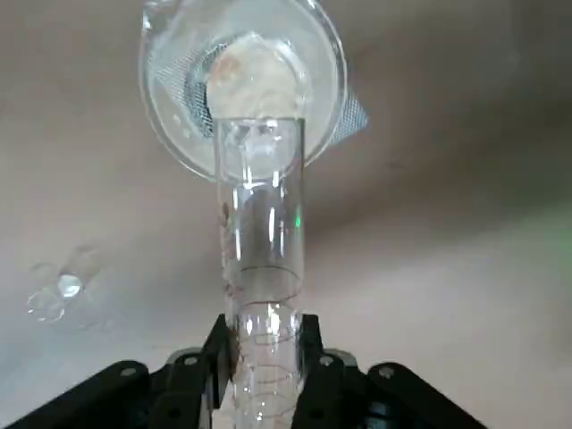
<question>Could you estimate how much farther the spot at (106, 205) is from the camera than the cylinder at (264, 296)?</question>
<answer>28.2 centimeters.</answer>
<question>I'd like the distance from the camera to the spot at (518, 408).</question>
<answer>55.6 centimeters.</answer>
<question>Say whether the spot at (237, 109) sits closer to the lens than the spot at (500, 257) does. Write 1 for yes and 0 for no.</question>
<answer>1</answer>
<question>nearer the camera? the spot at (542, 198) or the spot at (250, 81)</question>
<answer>The spot at (250, 81).</answer>
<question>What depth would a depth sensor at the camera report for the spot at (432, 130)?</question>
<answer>41.4 centimeters.</answer>
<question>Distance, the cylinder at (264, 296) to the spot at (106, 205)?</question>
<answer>35.2 centimeters.</answer>
